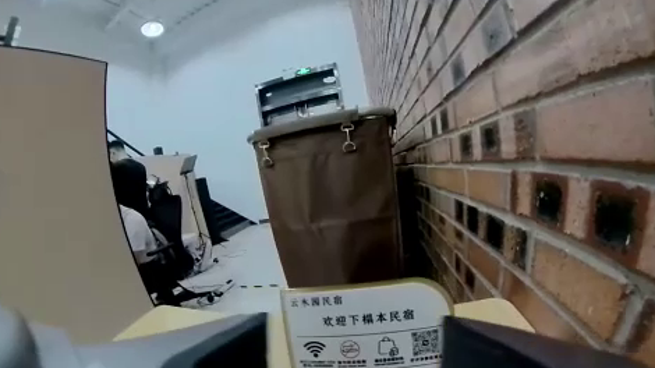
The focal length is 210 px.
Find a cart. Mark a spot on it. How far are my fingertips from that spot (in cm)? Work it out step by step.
Where the fingertips would meet: at (341, 312), depth ~ 10.7 cm
Cart: at (326, 197), depth ~ 52.7 cm
Forward = object depth - fingertip depth = 52.7 - 10.7 = 42.0 cm
Right of the fingertips ~ -6.3 cm
Down from the fingertips ~ -9.5 cm
Total distance = sqrt(forward**2 + right**2 + down**2) = sqrt(42.0**2 + (-6.3)**2 + (-9.5)**2) = 43.5 cm
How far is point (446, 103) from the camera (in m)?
0.35
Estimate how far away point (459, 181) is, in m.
0.36
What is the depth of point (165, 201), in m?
1.46
